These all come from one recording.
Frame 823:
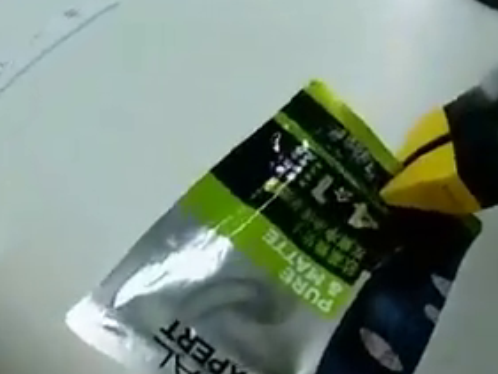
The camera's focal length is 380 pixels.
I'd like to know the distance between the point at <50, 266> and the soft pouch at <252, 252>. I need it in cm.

11.3 cm

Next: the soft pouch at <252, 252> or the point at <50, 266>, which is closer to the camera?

the soft pouch at <252, 252>

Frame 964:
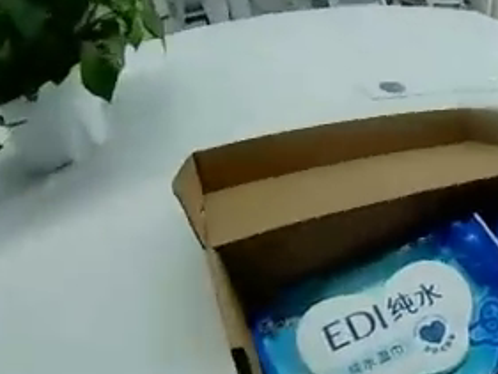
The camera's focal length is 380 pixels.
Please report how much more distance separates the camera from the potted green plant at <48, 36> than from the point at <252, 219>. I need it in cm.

12.8 cm

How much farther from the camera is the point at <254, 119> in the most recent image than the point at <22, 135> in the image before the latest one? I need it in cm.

25.5 cm

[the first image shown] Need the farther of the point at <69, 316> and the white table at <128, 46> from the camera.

the white table at <128, 46>

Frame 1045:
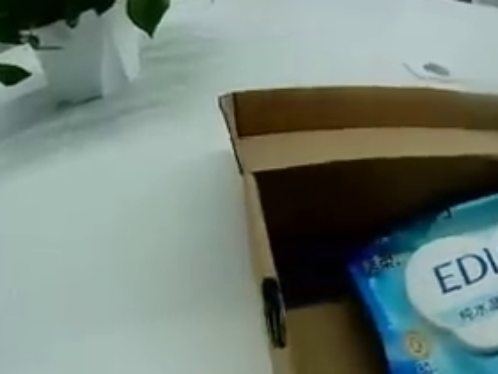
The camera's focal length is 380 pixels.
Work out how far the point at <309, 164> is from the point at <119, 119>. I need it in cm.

30.9 cm

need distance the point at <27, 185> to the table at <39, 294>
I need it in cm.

15.5 cm

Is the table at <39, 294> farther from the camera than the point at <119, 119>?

nope

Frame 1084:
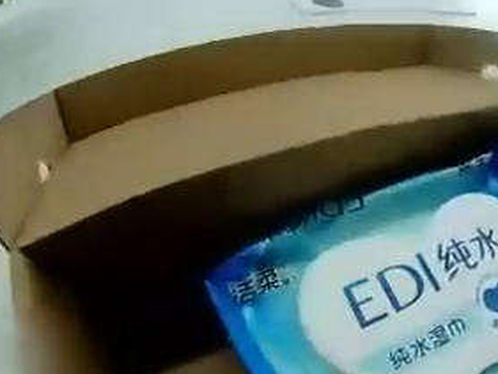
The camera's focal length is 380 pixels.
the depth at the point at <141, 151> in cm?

15.8 cm

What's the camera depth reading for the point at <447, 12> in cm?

43.9 cm

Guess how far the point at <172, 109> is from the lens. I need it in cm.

24.5 cm

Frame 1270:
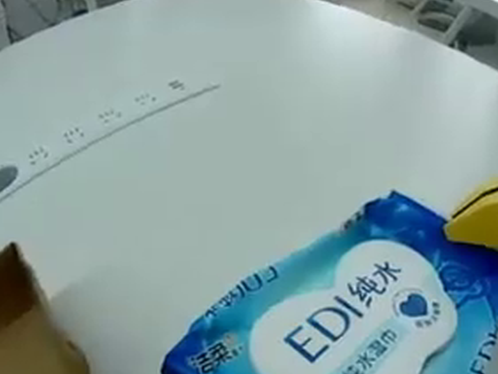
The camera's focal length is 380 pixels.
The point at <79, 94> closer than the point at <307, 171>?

nope

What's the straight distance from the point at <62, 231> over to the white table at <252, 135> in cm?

17.8 cm

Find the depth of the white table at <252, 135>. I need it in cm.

33.3 cm

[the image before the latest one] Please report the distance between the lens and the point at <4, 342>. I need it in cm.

16.9 cm

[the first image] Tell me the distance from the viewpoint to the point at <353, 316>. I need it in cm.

13.7 cm

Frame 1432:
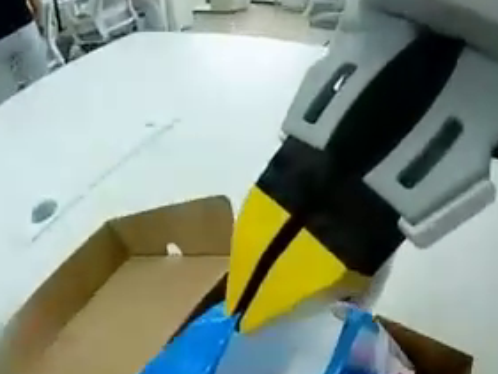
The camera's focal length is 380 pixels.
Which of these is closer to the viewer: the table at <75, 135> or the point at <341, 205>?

the point at <341, 205>

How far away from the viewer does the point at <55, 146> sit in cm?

56.0 cm

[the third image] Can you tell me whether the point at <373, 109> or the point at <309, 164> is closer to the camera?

the point at <309, 164>

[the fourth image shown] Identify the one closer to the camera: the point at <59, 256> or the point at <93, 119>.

the point at <59, 256>

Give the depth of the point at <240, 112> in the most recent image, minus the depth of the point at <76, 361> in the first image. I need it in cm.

42.2 cm

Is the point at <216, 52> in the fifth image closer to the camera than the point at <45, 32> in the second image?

nope

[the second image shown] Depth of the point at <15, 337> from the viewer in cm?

27.4 cm

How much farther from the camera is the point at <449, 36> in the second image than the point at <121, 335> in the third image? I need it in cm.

52.4 cm

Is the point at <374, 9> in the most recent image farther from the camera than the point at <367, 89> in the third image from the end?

nope

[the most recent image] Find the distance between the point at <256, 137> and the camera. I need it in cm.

51.0 cm

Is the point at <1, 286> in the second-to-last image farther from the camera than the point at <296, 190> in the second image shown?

nope

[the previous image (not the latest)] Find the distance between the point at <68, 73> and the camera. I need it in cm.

48.3 cm

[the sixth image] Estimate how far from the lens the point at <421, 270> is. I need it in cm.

31.2 cm

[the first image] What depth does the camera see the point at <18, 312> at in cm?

16.1 cm

